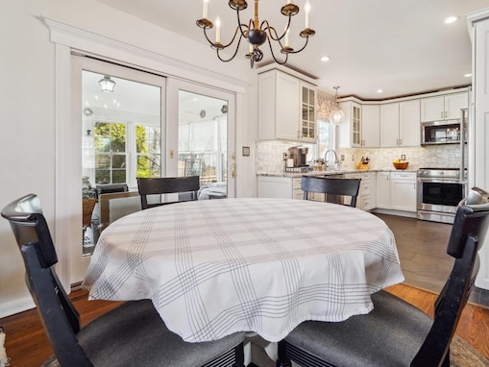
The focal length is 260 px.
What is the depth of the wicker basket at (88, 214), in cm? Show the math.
Opposite edges: (88, 198), (88, 226)
Actual size ≈ 24.6 cm
Size in the image = 226 - 198 = 28 px
Distance from the camera = focal length · actual size / size in the image = 260 · 24.6 / 28 = 228.4 cm
